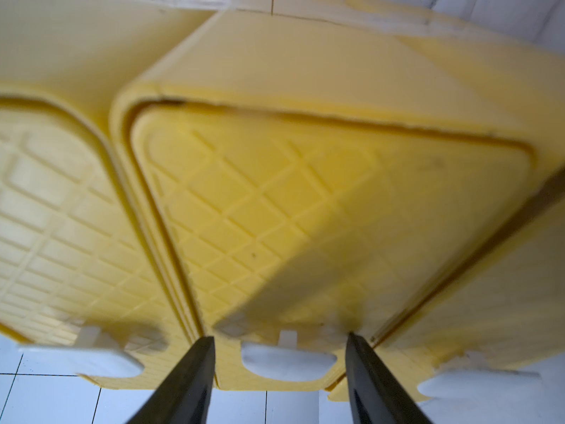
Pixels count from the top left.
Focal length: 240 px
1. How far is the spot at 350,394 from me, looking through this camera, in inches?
3.6 inches from the camera.
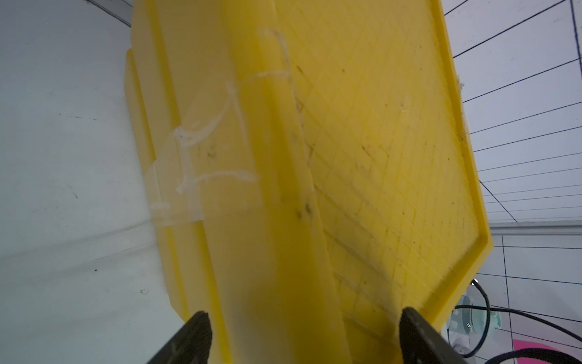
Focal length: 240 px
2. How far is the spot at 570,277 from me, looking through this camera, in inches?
21.9 inches from the camera.
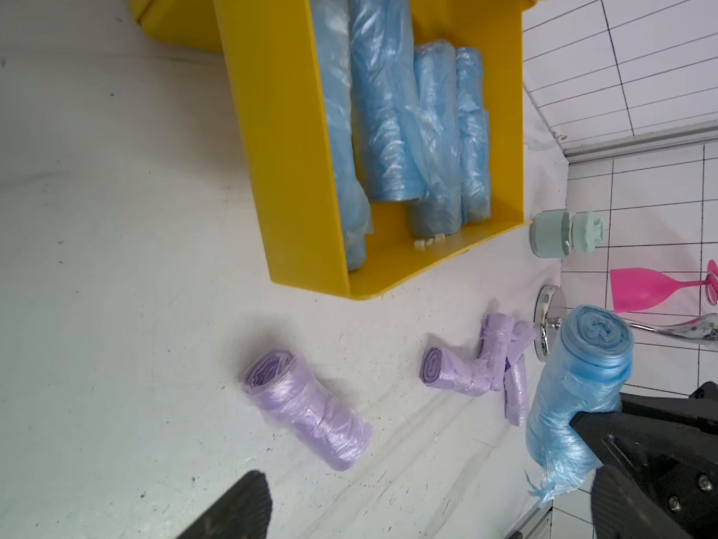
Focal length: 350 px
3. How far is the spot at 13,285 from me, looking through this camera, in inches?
7.0 inches from the camera.
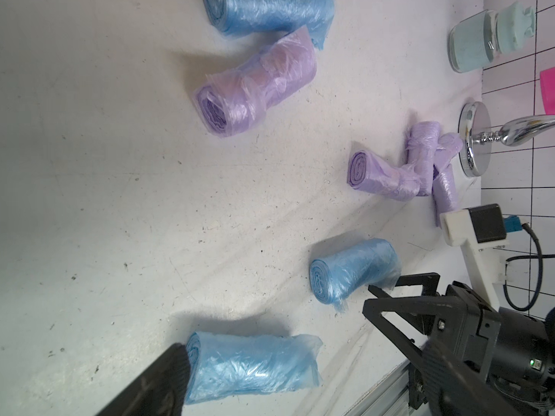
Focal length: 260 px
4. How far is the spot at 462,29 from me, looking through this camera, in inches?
16.1 inches from the camera.
